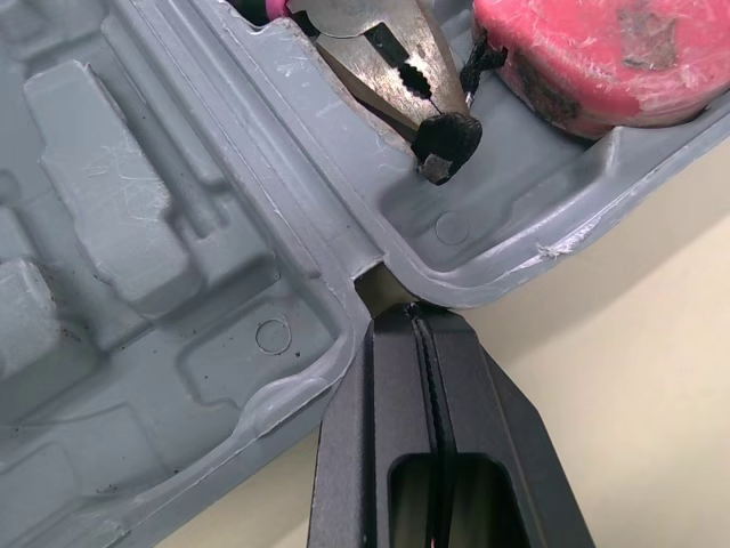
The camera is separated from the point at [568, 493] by 5.7 centimeters.
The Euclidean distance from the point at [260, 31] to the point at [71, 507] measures 11.3 centimeters.
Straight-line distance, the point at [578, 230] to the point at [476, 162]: 3.1 centimeters.
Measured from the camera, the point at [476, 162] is 11.0 centimeters away.
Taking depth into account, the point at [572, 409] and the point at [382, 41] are 9.5 centimeters apart.
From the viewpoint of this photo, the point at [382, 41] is 10.6 centimeters away.
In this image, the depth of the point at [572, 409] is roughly 10.1 centimeters.
